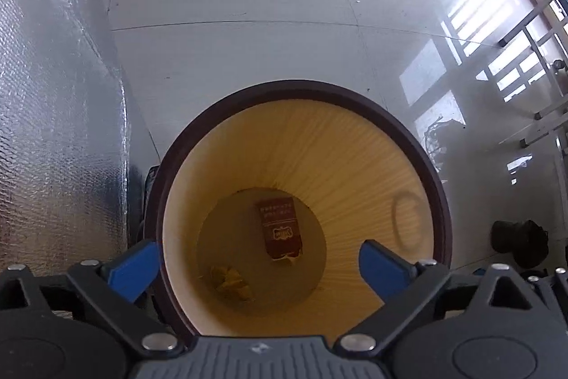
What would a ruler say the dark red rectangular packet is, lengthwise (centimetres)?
8.7 cm
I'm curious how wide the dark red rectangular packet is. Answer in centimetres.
5.3 cm
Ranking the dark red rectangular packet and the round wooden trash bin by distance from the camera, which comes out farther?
The dark red rectangular packet
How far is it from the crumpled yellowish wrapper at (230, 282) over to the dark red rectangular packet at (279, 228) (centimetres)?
10.3 cm
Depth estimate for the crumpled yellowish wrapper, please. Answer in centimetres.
44.6 cm
